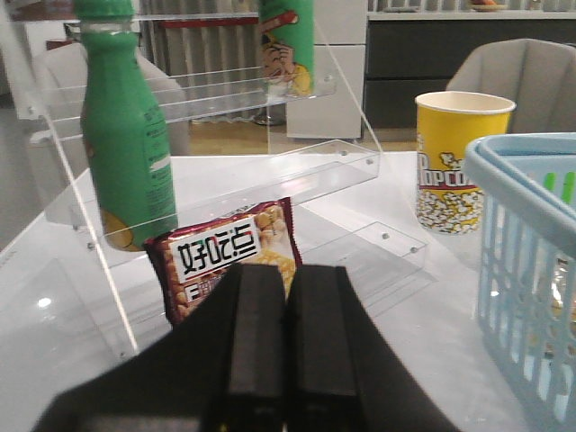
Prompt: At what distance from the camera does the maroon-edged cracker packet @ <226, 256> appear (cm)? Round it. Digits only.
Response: 38

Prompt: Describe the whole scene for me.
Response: A clear plastic shelf rack stands on a white table, holding a bottle, a snack packet and a green can-like container. To the right are a popcorn cup and a plastic basket with items inside. Chairs and cabinets are visible in the background, and the dark gripper is at the bottom of the view.

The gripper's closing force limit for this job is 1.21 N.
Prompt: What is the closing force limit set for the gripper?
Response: 1.21 N

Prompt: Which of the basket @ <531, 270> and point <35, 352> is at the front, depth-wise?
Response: basket @ <531, 270>

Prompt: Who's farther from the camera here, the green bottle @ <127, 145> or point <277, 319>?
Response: green bottle @ <127, 145>

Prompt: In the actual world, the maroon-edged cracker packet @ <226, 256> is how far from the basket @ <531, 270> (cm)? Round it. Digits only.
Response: 23

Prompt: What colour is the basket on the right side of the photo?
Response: The basket is light blue.

